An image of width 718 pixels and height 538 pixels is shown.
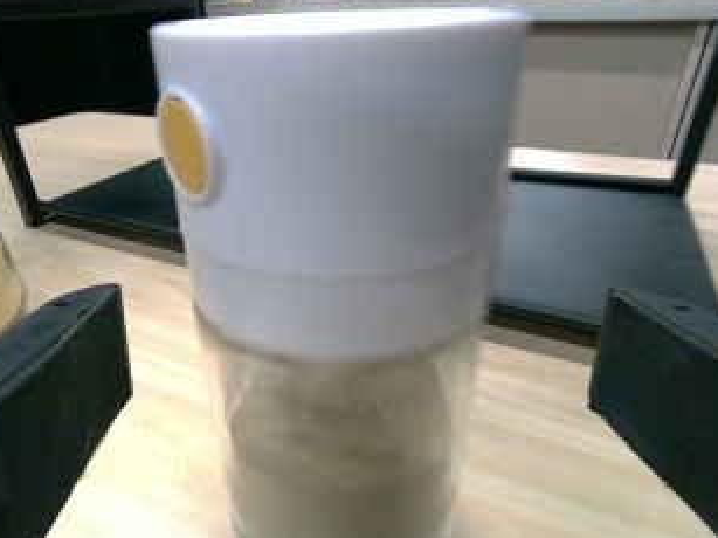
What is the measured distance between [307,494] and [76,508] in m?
0.09

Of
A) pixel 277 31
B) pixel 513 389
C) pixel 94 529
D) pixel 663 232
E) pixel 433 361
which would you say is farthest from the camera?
pixel 663 232

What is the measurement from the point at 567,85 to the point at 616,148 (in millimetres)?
219

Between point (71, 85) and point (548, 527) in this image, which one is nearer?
point (548, 527)

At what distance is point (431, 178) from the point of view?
7.4 cm

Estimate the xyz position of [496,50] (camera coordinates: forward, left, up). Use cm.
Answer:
(7.0, -1.8, 2.9)

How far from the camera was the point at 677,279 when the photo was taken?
0.887ft

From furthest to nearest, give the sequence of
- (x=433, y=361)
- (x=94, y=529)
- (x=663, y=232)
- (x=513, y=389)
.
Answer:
1. (x=663, y=232)
2. (x=513, y=389)
3. (x=94, y=529)
4. (x=433, y=361)

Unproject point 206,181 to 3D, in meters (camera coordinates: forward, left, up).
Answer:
(0.074, 0.022, 0.013)

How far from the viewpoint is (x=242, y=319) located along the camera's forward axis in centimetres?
8.6

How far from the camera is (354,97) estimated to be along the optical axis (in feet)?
0.21

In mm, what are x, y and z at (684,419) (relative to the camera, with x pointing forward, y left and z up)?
(81, -48, -23)

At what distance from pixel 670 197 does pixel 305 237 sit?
0.37 m

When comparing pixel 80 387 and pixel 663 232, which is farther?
pixel 663 232

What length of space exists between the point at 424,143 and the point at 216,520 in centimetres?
13.1

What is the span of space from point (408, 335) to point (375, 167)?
0.03m

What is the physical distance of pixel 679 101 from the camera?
4.436 ft

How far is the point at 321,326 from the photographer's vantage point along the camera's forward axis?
0.271ft

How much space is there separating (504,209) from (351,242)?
0.29 metres

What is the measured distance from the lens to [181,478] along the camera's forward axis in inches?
6.30

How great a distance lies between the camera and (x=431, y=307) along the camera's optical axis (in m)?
0.09

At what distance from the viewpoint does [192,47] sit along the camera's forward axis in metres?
0.07

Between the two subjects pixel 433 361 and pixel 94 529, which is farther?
pixel 94 529
